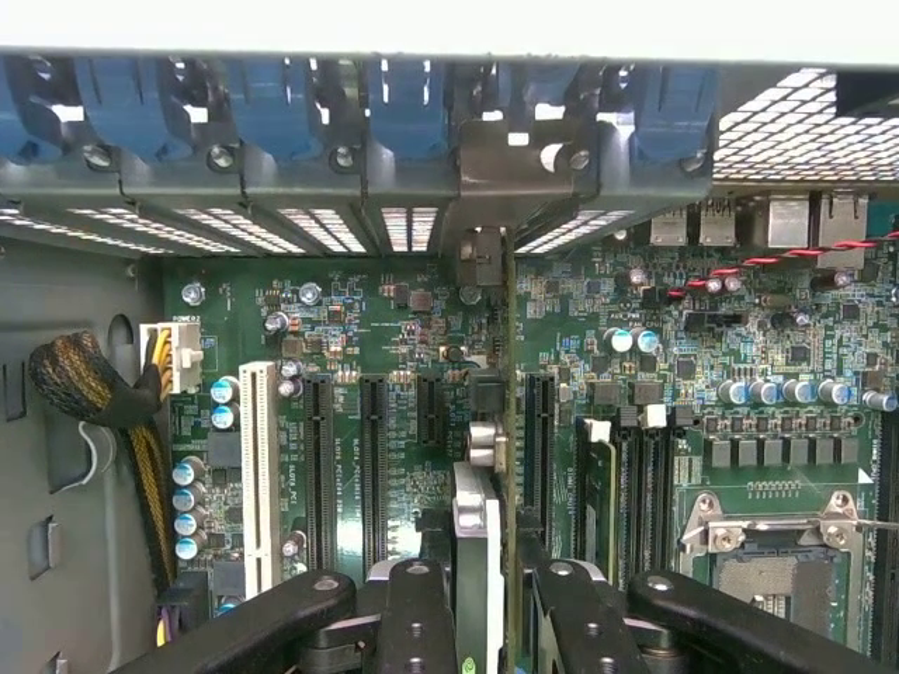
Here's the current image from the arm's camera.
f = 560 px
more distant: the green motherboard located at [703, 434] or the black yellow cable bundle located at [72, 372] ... The green motherboard.
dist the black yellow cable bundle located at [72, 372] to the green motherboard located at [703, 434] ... 0.210 m.
